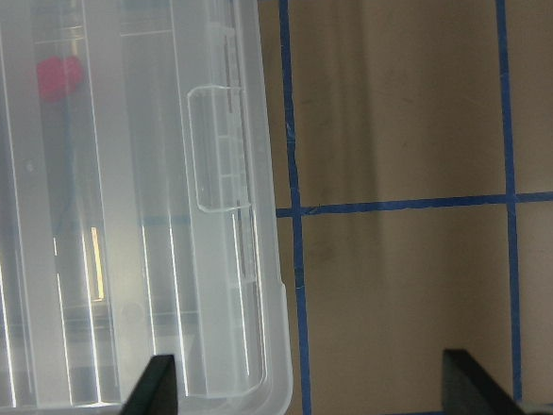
Give me the depth of pixel x=313, y=63. [cm] Use a full sentence. -> The image puts pixel x=313, y=63 at a depth of 47.5 centimetres.
Tell me the distance between pixel x=313, y=63 and pixel x=348, y=268. [cm] Use a full sentence. -> The distance of pixel x=313, y=63 from pixel x=348, y=268 is about 22.7 centimetres.
At what distance from the camera does pixel x=354, y=408 appear? [cm] Use a full sentence. -> The depth of pixel x=354, y=408 is 49.3 centimetres.
i need the depth for pixel x=296, y=357
[cm] Use a full sentence. -> From the viewpoint of this photo, pixel x=296, y=357 is 49.0 centimetres away.
Estimate the camera's range to pixel x=464, y=85. [cm] Use a full sentence. -> Pixel x=464, y=85 lies at roughly 47.7 centimetres from the camera.
Guess how far pixel x=348, y=268 is from the lens. [cm] Use a full sentence. -> The estimated depth of pixel x=348, y=268 from the camera is 48.6 centimetres.
What is the depth value of pixel x=340, y=155? [cm] Use a full sentence. -> As far as I can tell, pixel x=340, y=155 is 48.0 centimetres from the camera.
How far away does pixel x=341, y=158 sit from the point where this was shot? [cm] Use a full sentence. -> The camera's distance to pixel x=341, y=158 comes out to 48.0 centimetres.
